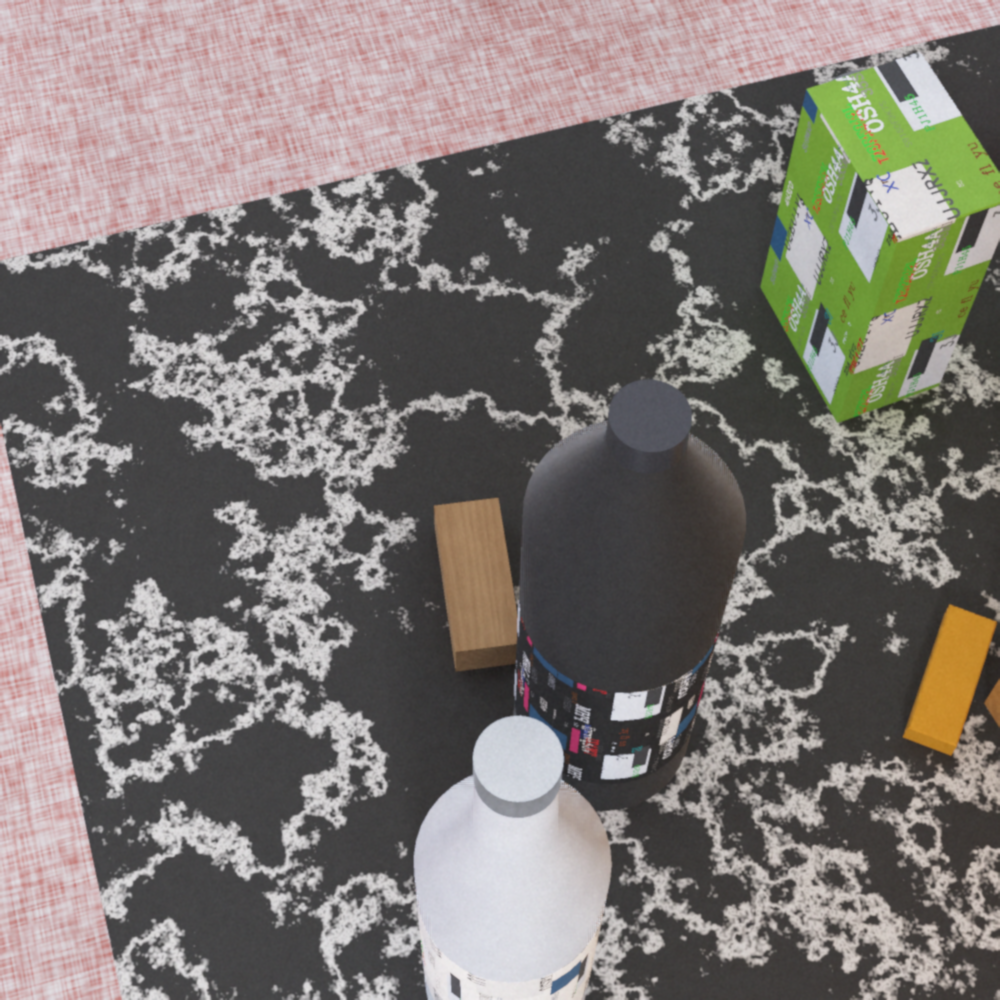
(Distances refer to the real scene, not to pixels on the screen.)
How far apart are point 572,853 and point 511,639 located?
0.260 meters

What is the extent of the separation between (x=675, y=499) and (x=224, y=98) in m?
1.461

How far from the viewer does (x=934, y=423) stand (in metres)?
1.046

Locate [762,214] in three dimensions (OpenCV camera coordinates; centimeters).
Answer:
(15.1, -16.5, 110.9)

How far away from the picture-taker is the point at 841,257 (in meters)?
0.963

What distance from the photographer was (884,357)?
99.7cm

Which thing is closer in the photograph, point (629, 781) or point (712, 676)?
point (629, 781)

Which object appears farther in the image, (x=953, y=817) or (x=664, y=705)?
(x=953, y=817)

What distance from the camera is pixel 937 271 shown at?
3.074ft

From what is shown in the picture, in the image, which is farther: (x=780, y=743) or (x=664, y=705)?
(x=780, y=743)

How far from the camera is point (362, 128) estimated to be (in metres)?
2.043

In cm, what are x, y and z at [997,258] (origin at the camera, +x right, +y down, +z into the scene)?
(28.4, -13.8, 109.7)

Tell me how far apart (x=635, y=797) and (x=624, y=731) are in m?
0.098

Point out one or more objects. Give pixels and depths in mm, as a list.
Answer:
- block (950, 680): 961 mm
- box (881, 234): 909 mm

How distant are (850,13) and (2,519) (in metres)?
1.065

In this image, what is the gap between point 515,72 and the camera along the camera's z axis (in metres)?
2.080

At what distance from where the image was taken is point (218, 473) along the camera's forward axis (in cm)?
102.7

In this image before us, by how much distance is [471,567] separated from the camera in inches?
38.39
